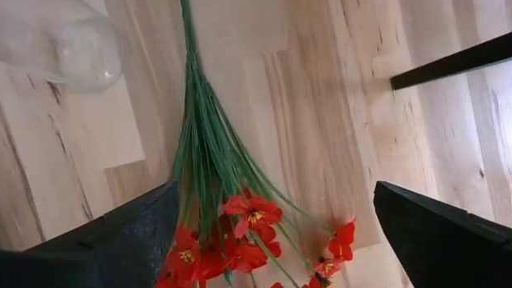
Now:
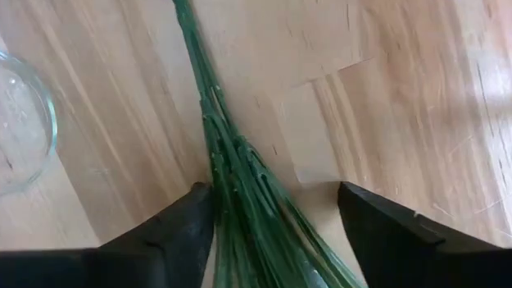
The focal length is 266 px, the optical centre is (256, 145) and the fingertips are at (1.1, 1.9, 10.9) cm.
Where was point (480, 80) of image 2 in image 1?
[345, 68]
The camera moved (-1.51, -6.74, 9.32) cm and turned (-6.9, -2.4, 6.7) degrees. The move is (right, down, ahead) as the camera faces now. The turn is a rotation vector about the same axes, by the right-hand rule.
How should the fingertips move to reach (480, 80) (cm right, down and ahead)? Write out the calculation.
Match in image 1: (345, 68)
Lens distortion: small
With the camera's turn undone = (345, 68) rotated by (6.9, 2.4, -6.7) degrees = (350, 19)
Shift in x = 350 - 480 = -130 px
Pixels from centre = 350 - 256 = 94 px
Depth = (focal length * move right - pixels from centre * move ahead) / shift = (266 * (-1.51) - 94 * 9.32) / (-130) = (-401.66 - 876.08) / (-130) = -1277.74 / (-130) = 9.8 cm
Right of the camera = (x - centre x) * depth / focal length = (480 - 256) * 9.8 / 266 = 8.3 cm
Down from the camera = (y - centre y) * depth / focal length = (80 - 145) * 9.8 / 266 = -2.4 cm
From the fingertips = (right, down, depth) - fingertips = (8.3, -2.4, 9.8) - (1.1, 1.9, 10.9) = (7.2, -4.3, -1.1) cm
If I closed now, would that point be between the fingertips? no
